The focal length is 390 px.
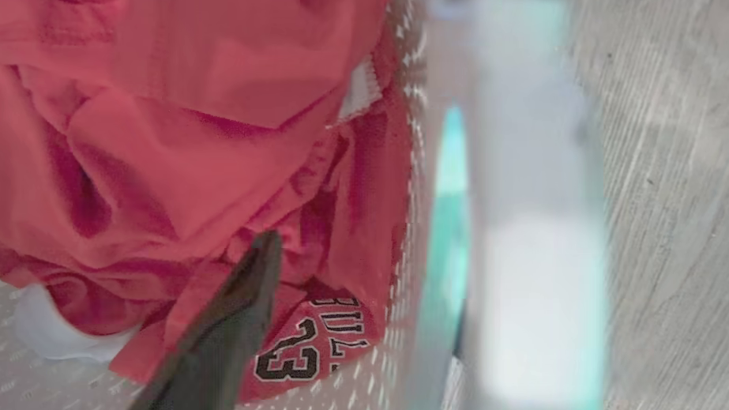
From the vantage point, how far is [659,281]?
0.20 metres

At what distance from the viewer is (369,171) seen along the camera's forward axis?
0.17 meters

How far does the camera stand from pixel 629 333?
21.8cm

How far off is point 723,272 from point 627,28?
132 mm

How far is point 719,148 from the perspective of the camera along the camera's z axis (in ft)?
0.58

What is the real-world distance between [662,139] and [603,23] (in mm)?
61

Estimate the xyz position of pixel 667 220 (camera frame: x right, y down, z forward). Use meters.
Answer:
(0.149, 0.008, 0.194)

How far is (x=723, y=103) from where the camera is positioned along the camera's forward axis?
0.17m

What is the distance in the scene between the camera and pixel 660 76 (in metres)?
0.17

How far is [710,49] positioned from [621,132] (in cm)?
4.9

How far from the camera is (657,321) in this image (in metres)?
0.21

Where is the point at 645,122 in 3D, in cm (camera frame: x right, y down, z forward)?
(13.0, -3.8, 18.0)

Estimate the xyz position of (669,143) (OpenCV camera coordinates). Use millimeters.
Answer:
(142, -29, 181)

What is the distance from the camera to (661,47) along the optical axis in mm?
168

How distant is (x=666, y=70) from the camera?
0.17 m
